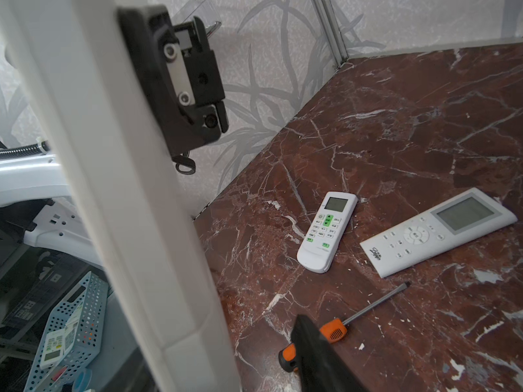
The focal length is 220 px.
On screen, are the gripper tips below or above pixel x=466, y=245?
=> In the picture, the gripper tips are below pixel x=466, y=245.
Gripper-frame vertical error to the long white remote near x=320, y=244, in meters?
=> The TCP, moving up or down in the gripper's own frame to center on the long white remote near x=320, y=244, needs to go 0.150 metres down.
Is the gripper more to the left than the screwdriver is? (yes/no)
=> Yes
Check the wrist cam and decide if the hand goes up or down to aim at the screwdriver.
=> For pointing at the screwdriver, the required shift in the wrist image is down.
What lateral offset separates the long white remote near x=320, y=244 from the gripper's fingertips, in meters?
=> For the fingers to line up with the long white remote near x=320, y=244, the hand should shift 0.158 metres to the right.
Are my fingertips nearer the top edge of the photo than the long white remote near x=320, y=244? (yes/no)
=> No.
